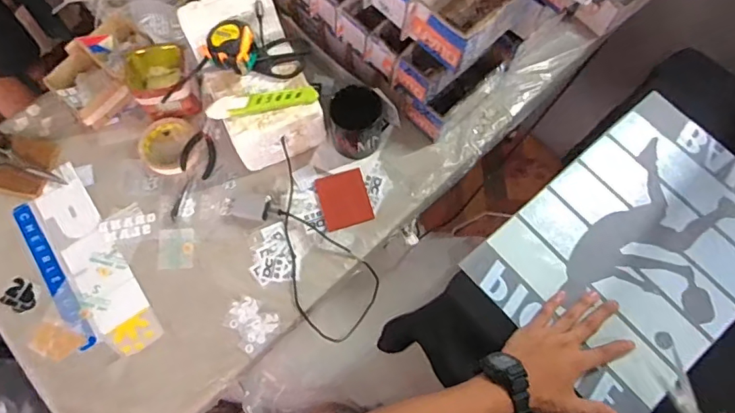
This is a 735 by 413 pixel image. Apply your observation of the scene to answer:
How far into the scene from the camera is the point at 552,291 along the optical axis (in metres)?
0.621

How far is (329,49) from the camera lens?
86.0 cm

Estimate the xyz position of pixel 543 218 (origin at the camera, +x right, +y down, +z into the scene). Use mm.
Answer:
(230, 16, 657)

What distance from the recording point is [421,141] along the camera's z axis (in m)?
0.835

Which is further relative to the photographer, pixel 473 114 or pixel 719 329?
pixel 473 114

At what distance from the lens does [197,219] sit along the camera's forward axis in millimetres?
793

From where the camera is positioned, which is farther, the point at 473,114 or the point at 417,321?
the point at 473,114

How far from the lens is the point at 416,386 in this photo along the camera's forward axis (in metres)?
0.911

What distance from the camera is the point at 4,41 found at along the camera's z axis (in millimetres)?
1139

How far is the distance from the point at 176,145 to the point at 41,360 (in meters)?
0.382

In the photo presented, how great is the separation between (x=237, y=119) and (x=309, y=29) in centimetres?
25.4

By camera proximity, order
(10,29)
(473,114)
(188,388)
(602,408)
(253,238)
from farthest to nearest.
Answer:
(10,29), (473,114), (253,238), (188,388), (602,408)

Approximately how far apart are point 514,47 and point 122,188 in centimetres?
68.8

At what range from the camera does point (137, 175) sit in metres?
0.818

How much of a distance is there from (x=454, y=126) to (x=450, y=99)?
45 millimetres

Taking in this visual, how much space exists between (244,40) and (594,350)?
0.615m

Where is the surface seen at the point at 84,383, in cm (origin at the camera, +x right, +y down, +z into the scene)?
(-40.9, 25.6, 70.5)

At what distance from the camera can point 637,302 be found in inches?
24.31

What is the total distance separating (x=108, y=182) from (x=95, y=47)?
23.9cm

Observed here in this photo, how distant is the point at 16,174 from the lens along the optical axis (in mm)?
804

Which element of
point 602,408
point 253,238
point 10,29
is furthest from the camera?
point 10,29

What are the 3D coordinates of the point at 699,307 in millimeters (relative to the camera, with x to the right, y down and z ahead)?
(406, 123, 617)

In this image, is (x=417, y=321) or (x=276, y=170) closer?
(x=417, y=321)
